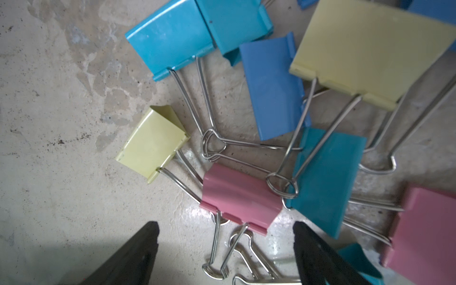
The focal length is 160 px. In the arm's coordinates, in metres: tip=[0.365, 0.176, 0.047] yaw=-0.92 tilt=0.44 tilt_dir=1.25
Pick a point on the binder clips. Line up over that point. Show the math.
Binder clips: pixel (240, 197)
Spot straight below the gripper: (233, 215)
Offset right in the image ~ 0.005 m
Offset up in the image ~ 0.014 m
Image right, in the arm's axes = (cos(yaw), sin(yaw)) = (cos(-0.92), sin(-0.92)) = (0.606, -0.796)
Image up, in the arm's axes = (-sin(yaw), cos(yaw)) = (0.796, 0.606)
Move = offset right * image right + offset up * image up = 0.005 * (0.606, -0.796) + 0.014 * (0.796, 0.606) = (0.014, 0.005) m
Goal = tip + move = (0.365, 0.176) + (0.014, 0.005) = (0.379, 0.181) m
Distance to move = sqrt(0.014**2 + 0.005**2) = 0.015 m
Already lined up (within 0.02 m)? 0.015 < 0.02, so yes
